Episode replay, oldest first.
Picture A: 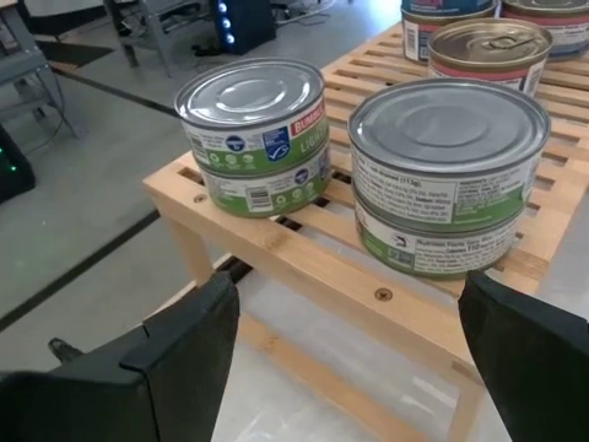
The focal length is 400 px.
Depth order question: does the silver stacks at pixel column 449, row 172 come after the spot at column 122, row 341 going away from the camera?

yep

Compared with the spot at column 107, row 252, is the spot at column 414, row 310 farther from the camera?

nope

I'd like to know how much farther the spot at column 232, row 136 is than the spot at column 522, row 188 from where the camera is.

The spot at column 232, row 136 is farther by 4.7 centimetres.

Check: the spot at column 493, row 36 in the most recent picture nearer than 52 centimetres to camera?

yep

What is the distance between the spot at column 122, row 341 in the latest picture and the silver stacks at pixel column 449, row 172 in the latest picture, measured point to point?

About 12.4 centimetres apart.

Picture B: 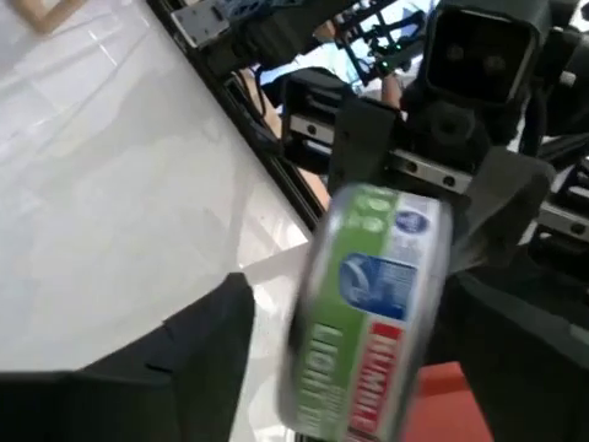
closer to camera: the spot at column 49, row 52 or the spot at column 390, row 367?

The spot at column 390, row 367, I think.

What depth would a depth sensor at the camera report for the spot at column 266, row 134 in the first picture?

Around 20.4 centimetres.

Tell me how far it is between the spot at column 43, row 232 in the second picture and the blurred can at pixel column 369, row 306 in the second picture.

Just about 28.7 centimetres.

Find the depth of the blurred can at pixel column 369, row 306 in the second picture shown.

I'd estimate 9.2 centimetres.

